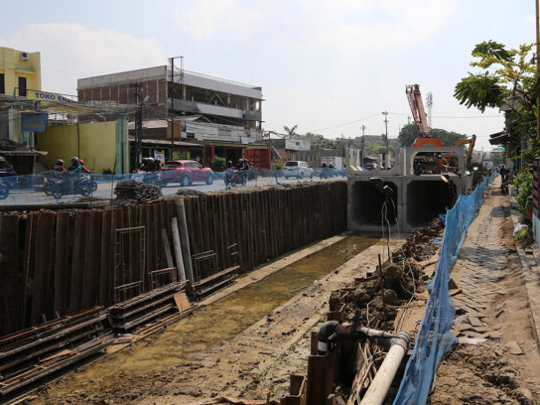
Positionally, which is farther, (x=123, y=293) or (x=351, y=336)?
(x=123, y=293)

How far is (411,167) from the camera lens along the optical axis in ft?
93.0

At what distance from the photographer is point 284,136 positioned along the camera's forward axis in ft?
190

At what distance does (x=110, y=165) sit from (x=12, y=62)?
16.1 metres

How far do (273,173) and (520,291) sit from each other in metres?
14.9

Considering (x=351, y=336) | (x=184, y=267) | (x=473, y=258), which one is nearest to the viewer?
(x=351, y=336)

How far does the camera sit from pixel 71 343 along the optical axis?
10.1 meters

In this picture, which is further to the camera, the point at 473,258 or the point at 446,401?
the point at 473,258

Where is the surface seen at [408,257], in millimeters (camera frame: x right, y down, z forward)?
(3898, 1546, 12859)

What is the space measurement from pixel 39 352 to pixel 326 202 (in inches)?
725

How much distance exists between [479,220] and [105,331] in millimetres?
15558

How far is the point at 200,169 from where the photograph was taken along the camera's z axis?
2635cm

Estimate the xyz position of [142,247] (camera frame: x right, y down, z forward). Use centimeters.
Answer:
(-334, 118, 1277)

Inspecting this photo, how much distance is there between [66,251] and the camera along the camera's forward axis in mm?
10658

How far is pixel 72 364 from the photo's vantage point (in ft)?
31.4

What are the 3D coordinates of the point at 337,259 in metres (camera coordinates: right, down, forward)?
(2.98, 2.51, 20.48)

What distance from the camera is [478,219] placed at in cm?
1999

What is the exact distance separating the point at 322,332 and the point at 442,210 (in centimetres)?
2716

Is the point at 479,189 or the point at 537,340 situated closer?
the point at 537,340

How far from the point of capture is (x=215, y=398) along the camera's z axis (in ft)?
24.7

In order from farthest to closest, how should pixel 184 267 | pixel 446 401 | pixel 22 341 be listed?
pixel 184 267, pixel 22 341, pixel 446 401

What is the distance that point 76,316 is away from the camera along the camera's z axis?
10.4 metres

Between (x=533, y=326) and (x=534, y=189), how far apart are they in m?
7.06
